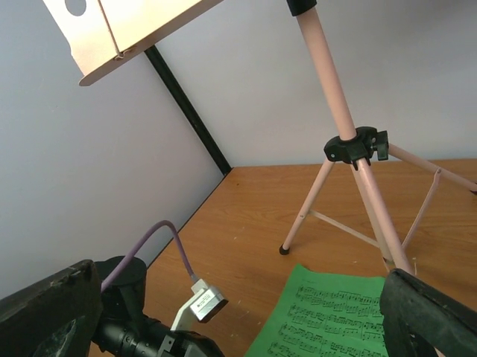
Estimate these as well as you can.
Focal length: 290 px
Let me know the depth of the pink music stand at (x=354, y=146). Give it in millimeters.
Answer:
318 millimetres.
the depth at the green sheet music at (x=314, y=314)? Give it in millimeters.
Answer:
470 millimetres.
